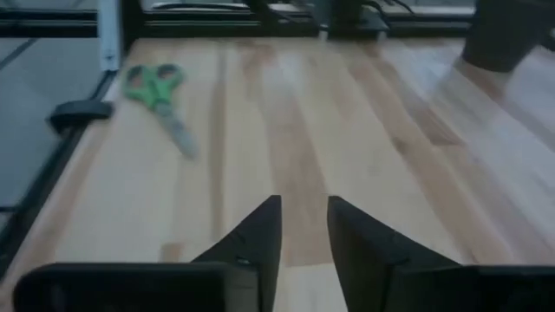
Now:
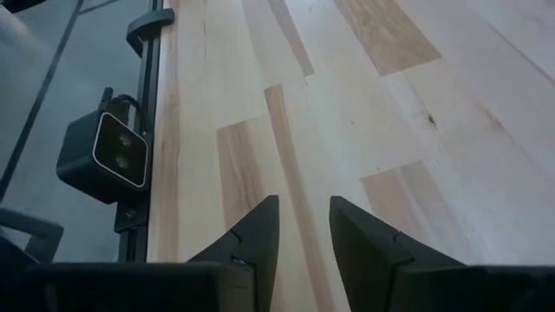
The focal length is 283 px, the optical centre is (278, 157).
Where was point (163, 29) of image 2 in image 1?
[93, 121]
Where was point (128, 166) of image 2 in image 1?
out of view
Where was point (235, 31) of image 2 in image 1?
[163, 155]
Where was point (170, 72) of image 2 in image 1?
[73, 182]
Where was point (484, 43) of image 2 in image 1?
hidden
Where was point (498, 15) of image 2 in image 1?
[403, 226]
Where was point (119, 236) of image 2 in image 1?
out of view
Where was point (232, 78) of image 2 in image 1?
[136, 216]
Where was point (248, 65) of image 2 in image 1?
[159, 204]
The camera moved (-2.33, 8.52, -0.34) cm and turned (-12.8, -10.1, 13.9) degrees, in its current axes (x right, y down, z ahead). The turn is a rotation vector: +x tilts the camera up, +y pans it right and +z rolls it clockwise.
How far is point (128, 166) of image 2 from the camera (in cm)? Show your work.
Same point in image 1: out of view, so can't triangulate
Depth by eye ~ 18.6 cm
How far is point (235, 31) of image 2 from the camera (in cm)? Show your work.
Same point in image 1: (163, 155)
Lens distortion: small
Corrected for the turn = (163, 155) rotated by (12.8, 10.1, -13.9) degrees = (211, 114)
Disparity in y = 114 - 31 = 83 px
Pixels from centre = 114 - 157 = -43 px
Depth = (focal length * move down - pixels from centre * move ahead) / disparity = (283 * 8.52 - (-43) * (-0.34)) / 83 = (2411.16 - 14.62) / 83 = 2396.54 / 83 = 28.9 cm
